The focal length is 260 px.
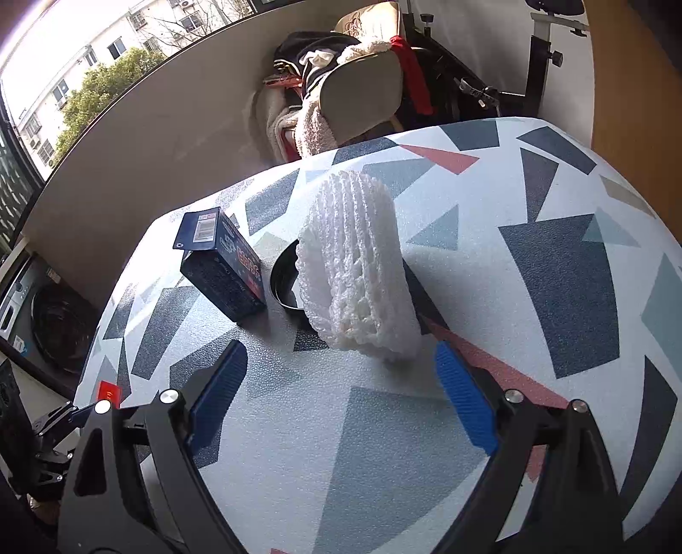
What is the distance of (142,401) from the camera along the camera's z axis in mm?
219

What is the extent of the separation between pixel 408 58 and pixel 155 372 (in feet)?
3.269

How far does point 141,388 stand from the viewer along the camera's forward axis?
0.762ft

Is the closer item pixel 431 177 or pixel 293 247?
pixel 293 247

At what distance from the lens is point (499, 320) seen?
0.155 metres

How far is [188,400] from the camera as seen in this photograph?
0.221ft

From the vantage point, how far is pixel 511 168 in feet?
0.801

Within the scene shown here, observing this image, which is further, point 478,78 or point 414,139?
point 478,78

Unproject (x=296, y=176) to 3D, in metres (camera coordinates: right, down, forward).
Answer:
(-0.073, -0.158, 0.405)

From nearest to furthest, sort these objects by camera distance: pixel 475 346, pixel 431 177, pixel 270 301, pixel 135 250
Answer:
1. pixel 475 346
2. pixel 270 301
3. pixel 431 177
4. pixel 135 250

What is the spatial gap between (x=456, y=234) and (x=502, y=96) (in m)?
0.801

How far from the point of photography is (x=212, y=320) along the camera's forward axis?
25.9 centimetres

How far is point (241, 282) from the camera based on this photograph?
213 millimetres

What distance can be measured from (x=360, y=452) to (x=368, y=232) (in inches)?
5.33

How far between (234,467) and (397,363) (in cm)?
15.0

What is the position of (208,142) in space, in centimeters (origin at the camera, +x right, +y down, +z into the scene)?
(-59.4, -58.9, 96.2)

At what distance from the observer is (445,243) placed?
214 millimetres

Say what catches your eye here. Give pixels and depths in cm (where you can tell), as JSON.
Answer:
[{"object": "black lid", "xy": [286, 281], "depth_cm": 24.3}, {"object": "washing machine", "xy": [47, 315]}, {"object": "foam net sleeve", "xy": [358, 269]}, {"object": "blue carton", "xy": [226, 264], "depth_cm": 19.7}]
